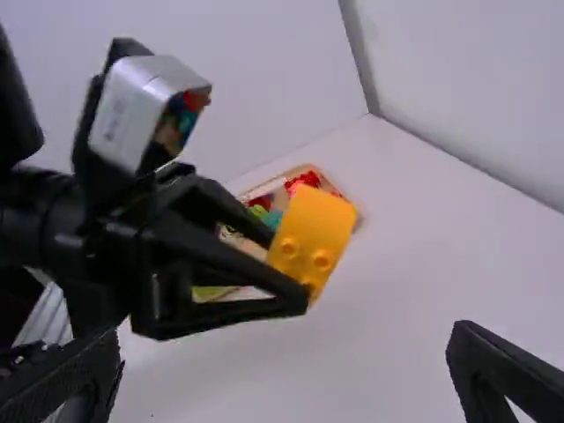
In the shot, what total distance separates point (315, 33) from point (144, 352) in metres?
0.686

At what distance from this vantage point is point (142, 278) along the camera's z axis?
6.06 inches

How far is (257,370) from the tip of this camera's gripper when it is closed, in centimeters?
32.7

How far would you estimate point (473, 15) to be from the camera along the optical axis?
1.423 feet

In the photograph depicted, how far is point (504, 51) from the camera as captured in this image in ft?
1.352

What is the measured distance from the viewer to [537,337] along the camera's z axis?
0.305 metres

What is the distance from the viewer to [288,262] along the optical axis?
0.160 m

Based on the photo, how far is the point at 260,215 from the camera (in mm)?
610

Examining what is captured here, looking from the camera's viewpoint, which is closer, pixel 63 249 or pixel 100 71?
pixel 63 249

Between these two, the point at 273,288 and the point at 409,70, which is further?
the point at 409,70

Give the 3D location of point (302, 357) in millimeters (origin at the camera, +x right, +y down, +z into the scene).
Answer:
(22, 156, 380)

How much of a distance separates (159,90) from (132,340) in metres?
0.484

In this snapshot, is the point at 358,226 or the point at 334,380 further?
the point at 358,226

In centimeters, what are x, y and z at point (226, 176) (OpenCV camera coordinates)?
(-13.7, -9.4, 83.4)

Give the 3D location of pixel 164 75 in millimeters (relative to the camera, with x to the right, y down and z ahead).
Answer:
(-47, -55, 135)

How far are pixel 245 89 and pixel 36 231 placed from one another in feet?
2.126

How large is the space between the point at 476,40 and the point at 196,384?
55.8cm

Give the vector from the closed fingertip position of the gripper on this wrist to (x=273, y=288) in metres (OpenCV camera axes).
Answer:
(-0.005, -0.001, 0.064)

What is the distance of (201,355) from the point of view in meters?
0.439

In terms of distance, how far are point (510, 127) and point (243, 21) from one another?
0.523m

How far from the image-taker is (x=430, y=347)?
33.4 cm

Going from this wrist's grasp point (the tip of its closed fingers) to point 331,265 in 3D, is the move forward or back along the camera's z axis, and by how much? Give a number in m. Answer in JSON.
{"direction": "forward", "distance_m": 0.060}

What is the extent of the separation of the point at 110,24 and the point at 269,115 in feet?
1.151

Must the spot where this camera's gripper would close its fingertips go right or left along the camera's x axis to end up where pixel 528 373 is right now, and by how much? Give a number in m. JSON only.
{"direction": "right", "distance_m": 0.046}

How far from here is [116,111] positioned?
0.449 ft

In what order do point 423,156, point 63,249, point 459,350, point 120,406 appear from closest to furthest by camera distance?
point 459,350, point 63,249, point 120,406, point 423,156

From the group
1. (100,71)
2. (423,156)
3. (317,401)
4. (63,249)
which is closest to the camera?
(63,249)
